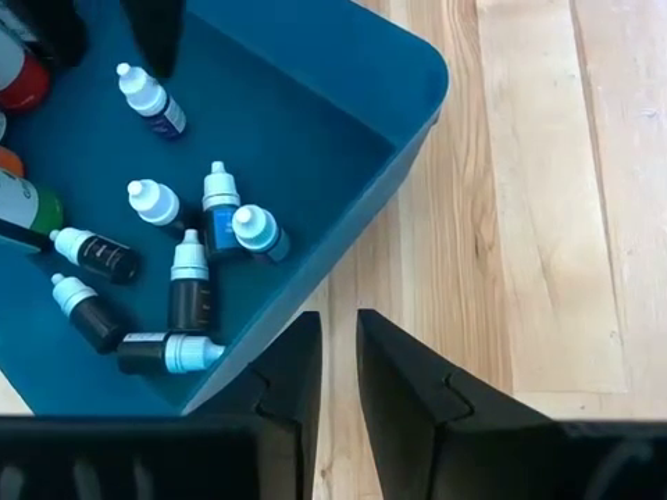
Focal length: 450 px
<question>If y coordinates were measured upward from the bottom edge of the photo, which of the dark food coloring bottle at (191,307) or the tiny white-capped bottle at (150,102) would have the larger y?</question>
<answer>The tiny white-capped bottle</answer>
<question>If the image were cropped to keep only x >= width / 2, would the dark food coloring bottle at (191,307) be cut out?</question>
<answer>Yes</answer>
